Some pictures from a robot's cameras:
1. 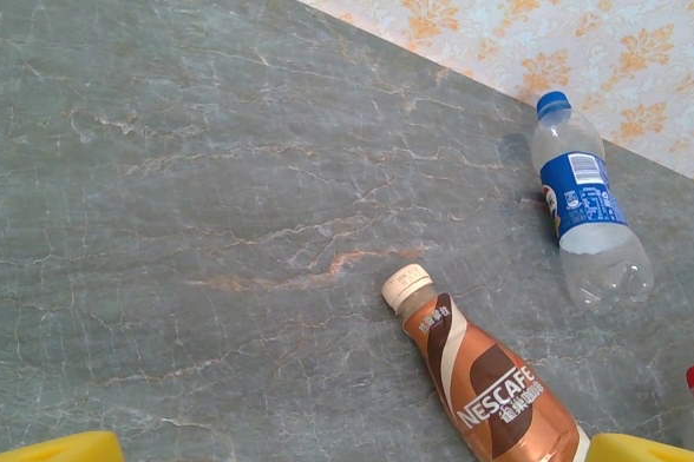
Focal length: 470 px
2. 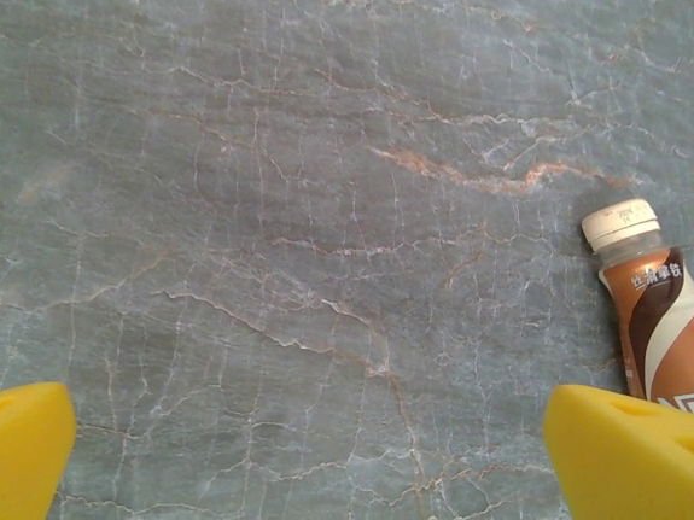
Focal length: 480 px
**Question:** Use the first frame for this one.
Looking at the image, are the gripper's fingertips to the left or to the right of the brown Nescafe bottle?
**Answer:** Left.

